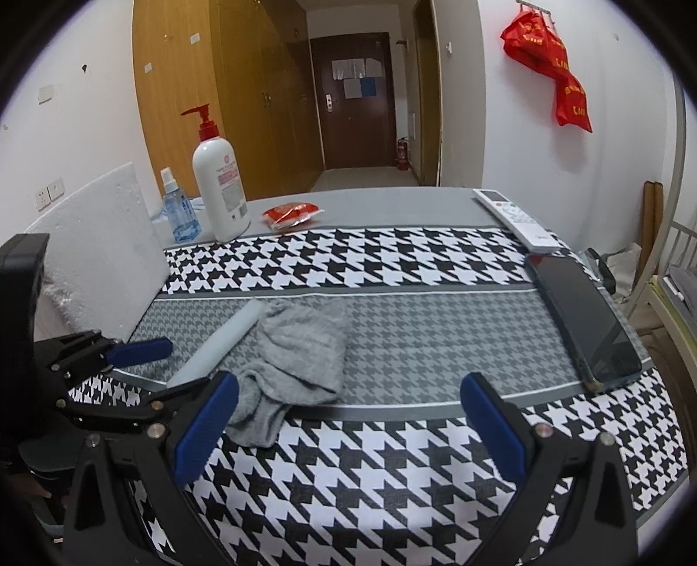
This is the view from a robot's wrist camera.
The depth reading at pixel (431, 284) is 231 millimetres.
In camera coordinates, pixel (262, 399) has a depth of 143 millimetres.
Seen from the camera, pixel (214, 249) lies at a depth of 335 millimetres.
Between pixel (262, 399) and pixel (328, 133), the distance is 3821 millimetres.
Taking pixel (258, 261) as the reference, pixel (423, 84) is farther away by 1540 millimetres.
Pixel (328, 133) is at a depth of 3182 millimetres.
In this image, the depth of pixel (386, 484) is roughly 112 millimetres.
